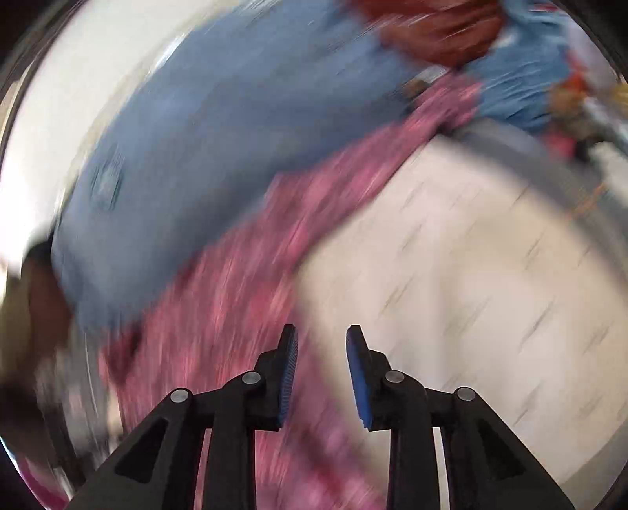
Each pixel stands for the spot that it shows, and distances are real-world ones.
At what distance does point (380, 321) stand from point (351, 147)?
0.831 feet

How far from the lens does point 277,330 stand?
190mm

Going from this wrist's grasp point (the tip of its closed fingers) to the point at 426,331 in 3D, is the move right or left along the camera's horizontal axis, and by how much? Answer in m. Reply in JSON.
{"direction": "right", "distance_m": 0.064}

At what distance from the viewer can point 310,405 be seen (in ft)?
0.473

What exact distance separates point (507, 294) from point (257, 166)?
401 mm

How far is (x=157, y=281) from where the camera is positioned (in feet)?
1.604

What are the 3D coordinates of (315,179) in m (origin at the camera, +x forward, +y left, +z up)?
(0.312, 0.003, 0.118)

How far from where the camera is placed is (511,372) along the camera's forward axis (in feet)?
0.303

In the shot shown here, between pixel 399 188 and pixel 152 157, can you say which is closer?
pixel 399 188

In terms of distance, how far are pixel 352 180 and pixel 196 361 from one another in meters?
0.266

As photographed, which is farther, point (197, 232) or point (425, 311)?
point (197, 232)

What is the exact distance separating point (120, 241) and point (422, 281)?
621 mm

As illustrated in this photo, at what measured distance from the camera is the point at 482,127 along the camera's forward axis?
20.1 centimetres

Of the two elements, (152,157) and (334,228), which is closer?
(334,228)

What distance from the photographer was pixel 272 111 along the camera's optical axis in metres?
0.342

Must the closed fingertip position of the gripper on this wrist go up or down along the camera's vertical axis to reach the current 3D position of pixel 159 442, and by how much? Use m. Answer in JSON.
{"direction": "down", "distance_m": 0.019}

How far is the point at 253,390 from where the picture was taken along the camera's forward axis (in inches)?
2.87

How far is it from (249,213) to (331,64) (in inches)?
12.55

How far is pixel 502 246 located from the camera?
0.415 feet

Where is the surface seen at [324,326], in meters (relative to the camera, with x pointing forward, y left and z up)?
(0.174, -0.004, -0.043)

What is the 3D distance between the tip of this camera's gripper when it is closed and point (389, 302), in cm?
5.6

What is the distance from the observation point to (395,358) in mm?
134

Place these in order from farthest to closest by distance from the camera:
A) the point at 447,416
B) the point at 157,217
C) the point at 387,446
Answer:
the point at 157,217 → the point at 387,446 → the point at 447,416

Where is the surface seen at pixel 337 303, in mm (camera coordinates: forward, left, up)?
(179, -14, -27)

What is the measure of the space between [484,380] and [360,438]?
7.9 centimetres

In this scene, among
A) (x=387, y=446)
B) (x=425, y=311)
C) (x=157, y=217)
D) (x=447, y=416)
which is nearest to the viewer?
(x=447, y=416)

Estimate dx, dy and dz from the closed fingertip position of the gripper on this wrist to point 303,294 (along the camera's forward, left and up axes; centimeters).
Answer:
(7.3, 1.3, 1.4)
